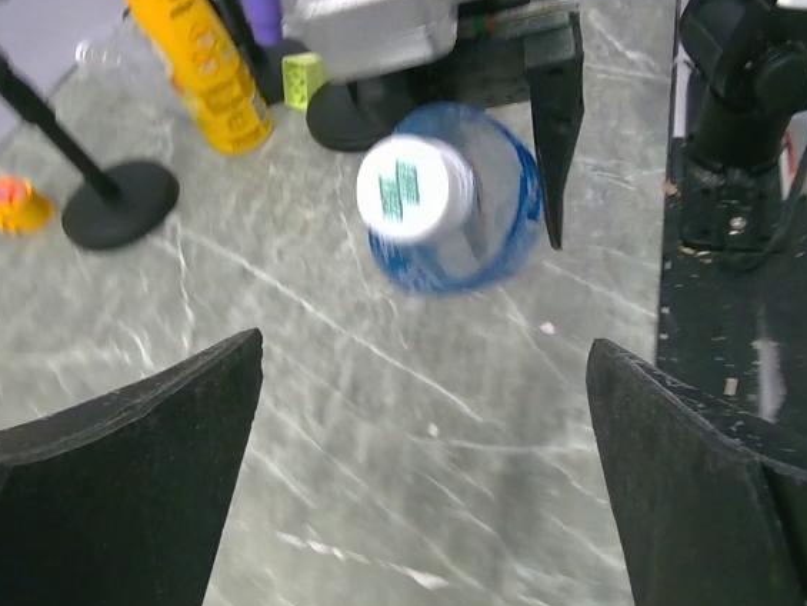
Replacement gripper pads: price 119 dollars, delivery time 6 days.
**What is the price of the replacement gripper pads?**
119 dollars

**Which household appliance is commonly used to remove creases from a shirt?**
An iron

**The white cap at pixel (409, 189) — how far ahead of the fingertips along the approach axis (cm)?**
4.1 centimeters

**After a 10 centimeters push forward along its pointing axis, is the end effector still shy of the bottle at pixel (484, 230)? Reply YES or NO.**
NO

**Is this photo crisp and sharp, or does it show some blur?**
It shows some blur, especially around the objects near the top.

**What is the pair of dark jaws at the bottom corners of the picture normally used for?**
They are used for gripping and picking up objects.

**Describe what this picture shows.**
A gripper's dark jaws reach over a grey, marble-patterned surface towards a clear blue container with a white cap, with a yellow cylinder, round black bases and other items nearby.

